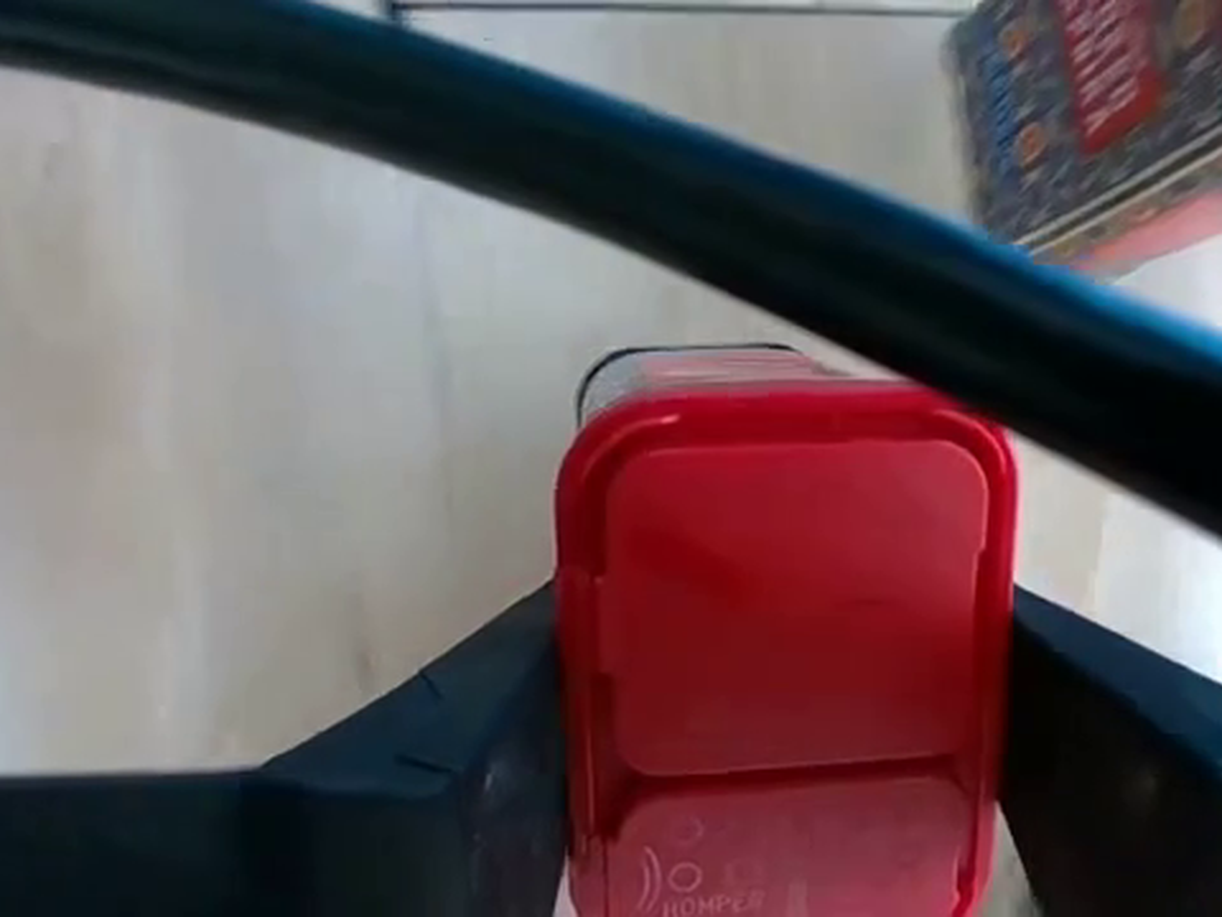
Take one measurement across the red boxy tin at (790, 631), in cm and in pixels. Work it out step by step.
Actual size ≈ 4.6 cm
Endpoints: (561, 631), (1006, 631)
Size in pixels = 1006 - 561 = 445 px
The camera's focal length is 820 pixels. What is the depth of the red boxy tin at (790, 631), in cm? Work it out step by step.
Distance = focal length * actual size / size in pixels = 820 * 4.6 / 445 = 8.5 cm
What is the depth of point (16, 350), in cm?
19.0
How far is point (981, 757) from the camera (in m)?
0.087
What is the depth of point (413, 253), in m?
0.210
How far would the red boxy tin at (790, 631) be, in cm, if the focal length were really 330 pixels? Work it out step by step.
Distance = focal length * actual size / size in pixels = 330 * 4.6 / 445 = 3.4 cm
